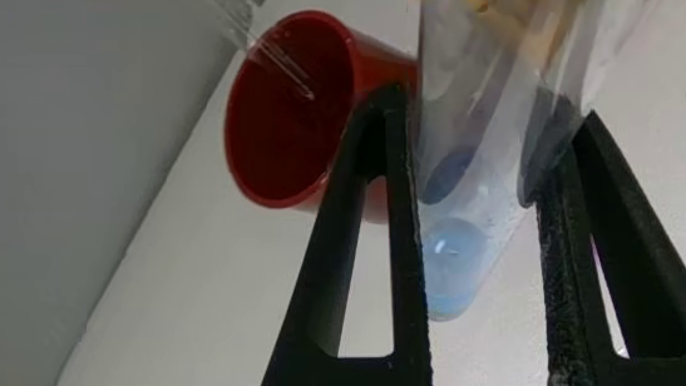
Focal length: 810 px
Taking depth into account, the surface at x=519, y=365 and the surface at x=393, y=20 are 18.8 centimeters apart.
Relative to the camera, the surface at x=181, y=310 sits at a depth of 51.3 centimeters.
In the real scene, the surface at x=359, y=89 and the surface at x=192, y=278 are separated by 24.9 centimeters, point to point.
Straight-line distance, the surface at x=55, y=28 to the surface at x=638, y=115: 31.6 centimeters.
The surface at x=55, y=28 appears at a camera distance of 45.4 centimeters.
Between the surface at x=638, y=115 and the surface at x=192, y=278, the one that comes first in depth is the surface at x=638, y=115.
